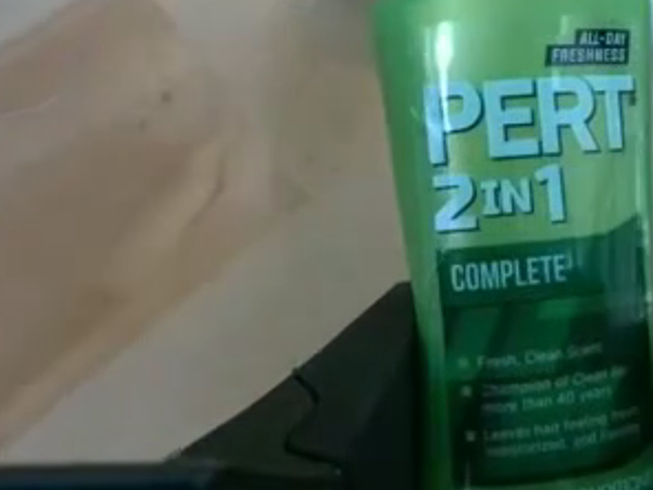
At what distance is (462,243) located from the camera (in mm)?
80

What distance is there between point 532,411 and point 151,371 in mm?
62

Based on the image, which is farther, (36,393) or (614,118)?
(36,393)

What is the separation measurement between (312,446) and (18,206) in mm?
64

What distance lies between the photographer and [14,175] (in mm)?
108

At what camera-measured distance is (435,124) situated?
81 mm

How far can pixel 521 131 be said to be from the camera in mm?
77

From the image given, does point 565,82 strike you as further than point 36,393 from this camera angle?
No

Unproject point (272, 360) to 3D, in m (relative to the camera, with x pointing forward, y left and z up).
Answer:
(0.123, 0.008, -0.019)

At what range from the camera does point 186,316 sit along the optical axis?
4.62 inches

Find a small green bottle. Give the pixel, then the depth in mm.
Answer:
(517, 230), 78 mm

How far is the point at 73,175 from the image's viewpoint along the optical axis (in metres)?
0.11

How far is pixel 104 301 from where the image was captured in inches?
4.47

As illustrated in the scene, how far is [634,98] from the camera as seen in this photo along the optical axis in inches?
3.13

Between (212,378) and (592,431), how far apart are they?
62 mm

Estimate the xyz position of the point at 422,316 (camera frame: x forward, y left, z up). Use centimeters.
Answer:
(8.5, -1.2, -0.8)

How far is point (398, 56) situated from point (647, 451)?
56 mm
